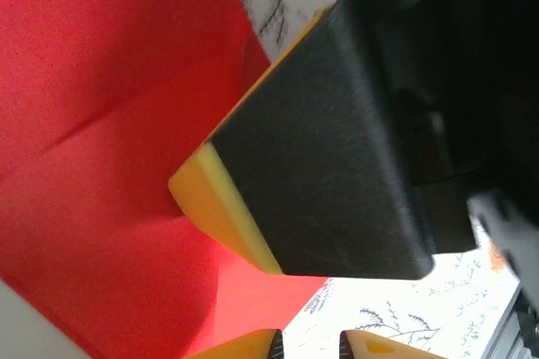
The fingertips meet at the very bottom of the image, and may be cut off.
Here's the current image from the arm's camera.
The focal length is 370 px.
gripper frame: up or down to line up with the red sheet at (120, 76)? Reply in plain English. To aim directly at the red sheet at (120, 76), the end effector must shift, in its own frame, up.
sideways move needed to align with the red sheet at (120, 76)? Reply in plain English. The left/right displacement of the red sheet at (120, 76) relative to the tool tip is 5.1 centimeters to the left.
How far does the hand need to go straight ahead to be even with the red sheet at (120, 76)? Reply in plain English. The fingertips would draw level with the red sheet at (120, 76) after a forward move of 3.4 centimeters.
